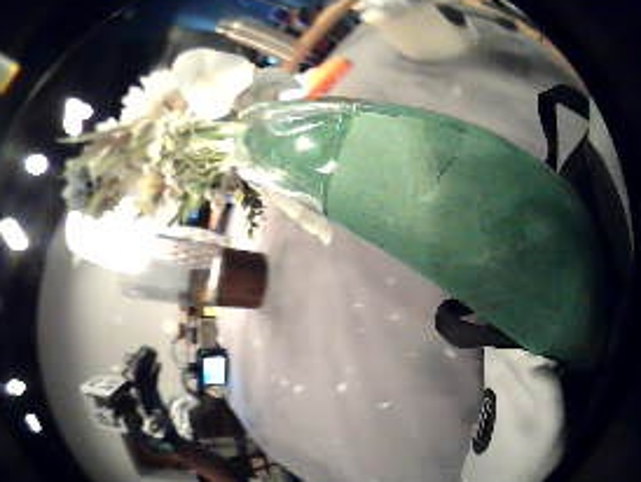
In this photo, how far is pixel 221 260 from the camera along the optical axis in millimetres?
277

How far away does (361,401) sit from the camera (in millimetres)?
120

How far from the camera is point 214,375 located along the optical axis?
0.46 m

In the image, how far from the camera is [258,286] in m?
0.31

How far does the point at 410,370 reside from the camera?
0.330 feet

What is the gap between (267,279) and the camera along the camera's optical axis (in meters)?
0.32

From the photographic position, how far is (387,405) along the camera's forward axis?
3.99 inches

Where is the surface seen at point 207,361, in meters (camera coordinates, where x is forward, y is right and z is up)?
(0.443, -0.374, -0.385)

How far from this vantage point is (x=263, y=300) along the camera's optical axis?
0.32 meters

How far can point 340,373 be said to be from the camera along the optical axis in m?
0.15
